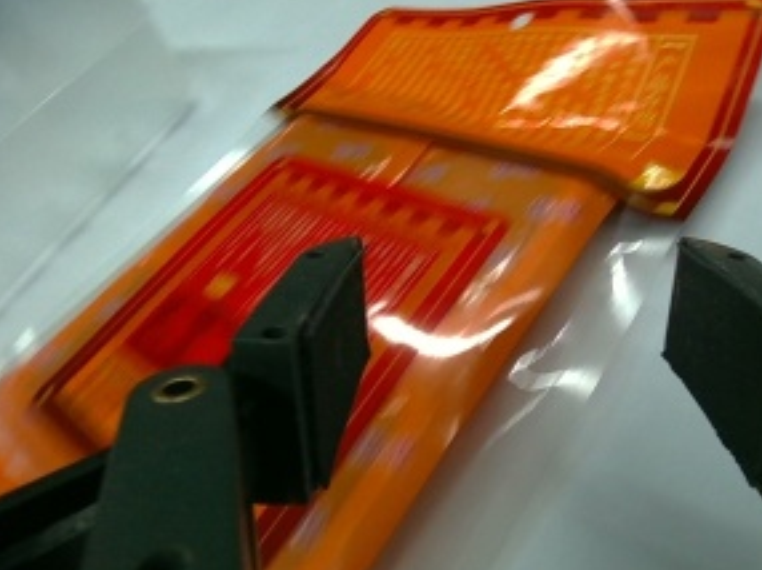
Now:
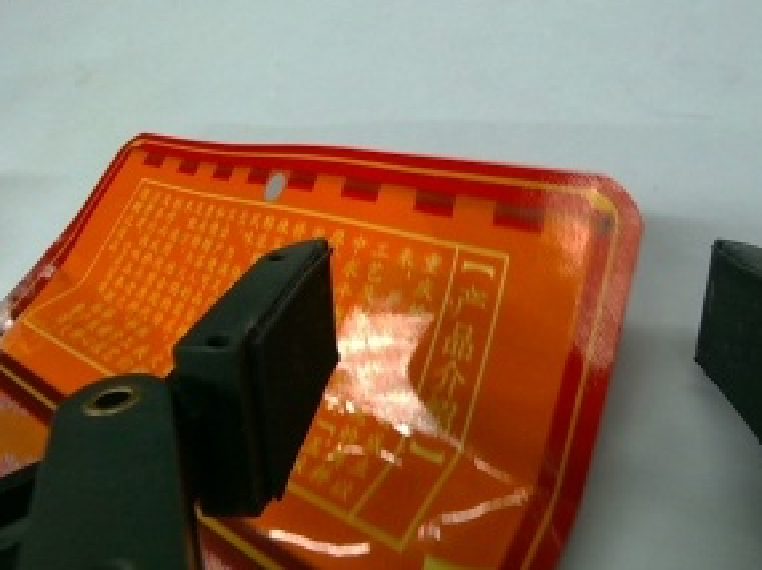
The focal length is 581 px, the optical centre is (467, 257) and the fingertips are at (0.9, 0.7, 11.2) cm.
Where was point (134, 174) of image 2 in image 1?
[386, 30]
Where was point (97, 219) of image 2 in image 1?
[355, 56]
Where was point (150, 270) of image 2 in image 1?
[410, 77]
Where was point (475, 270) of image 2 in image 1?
[671, 47]
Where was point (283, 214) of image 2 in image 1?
[531, 33]
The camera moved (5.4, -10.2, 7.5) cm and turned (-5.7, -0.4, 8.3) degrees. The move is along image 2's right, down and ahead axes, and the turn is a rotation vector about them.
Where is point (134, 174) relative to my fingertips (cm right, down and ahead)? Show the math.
Same point in image 1: (386, 30)
Lens distortion: small
Without the rotation = (386, 30) rotated by (5.7, 0.4, -8.3) degrees = (349, -24)
Disparity in x = 349 − 134 = 215 px
Pixels from centre = 349 − 467 = -118 px
Depth = (focal length × move right − pixels from centre × move ahead) / disparity = (581 × 5.4 − (-118) × 7.5) / 215 = (3137.4 − (-885)) / 215 = 4022.4 / 215 = 18.7 cm
Right of the camera = (x − centre x) × depth / focal length = (134 − 467) × 18.7 / 581 = -10.7 cm
Down from the camera = (y − centre y) × depth / focal length = (174 − 257) × 18.7 / 581 = -2.7 cm
From the fingertips = (right, down, depth) − fingertips = (-10.7, -2.7, 18.7) − (0.9, 0.7, 11.2) = (-11.6, -3.4, 7.5) cm
Would the fingertips close on that exact spot? no
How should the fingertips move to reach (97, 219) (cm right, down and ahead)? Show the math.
Same point in image 1: (355, 56)
Lens distortion: small
Without the rotation = (355, 56) rotated by (5.7, 0.4, -8.3) degrees = (322, 8)
Disparity in x = 322 − 97 = 225 px
Pixels from centre = 322 − 467 = -145 px
Depth = (focal length × move right − pixels from centre × move ahead) / disparity = (581 × 5.4 − (-145) × 7.5) / 225 = (3137.4 − (-1087.5)) / 225 = 4224.9 / 225 = 18.8 cm
Right of the camera = (x − centre x) × depth / focal length = (97 − 467) × 18.8 / 581 = -12.0 cm
Down from the camera = (y − centre y) × depth / focal length = (219 − 257) × 18.8 / 581 = -1.2 cm
From the fingertips = (right, down, depth) − fingertips = (-12.0, -1.2, 18.8) − (0.9, 0.7, 11.2) = (-12.9, -1.9, 7.6) cm
Would the fingertips close on that exact spot? no
